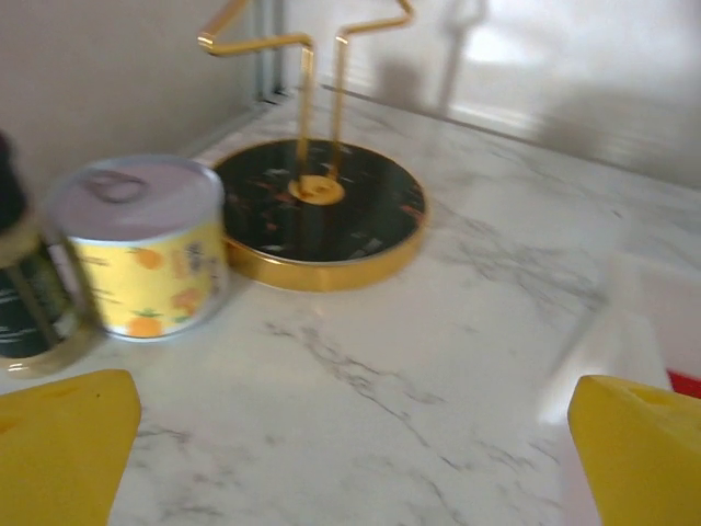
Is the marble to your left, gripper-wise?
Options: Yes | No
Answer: No
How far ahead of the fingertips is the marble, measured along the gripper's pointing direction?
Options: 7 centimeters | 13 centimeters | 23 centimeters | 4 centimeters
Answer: 7 centimeters
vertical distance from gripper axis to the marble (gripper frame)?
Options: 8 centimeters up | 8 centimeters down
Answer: 8 centimeters down
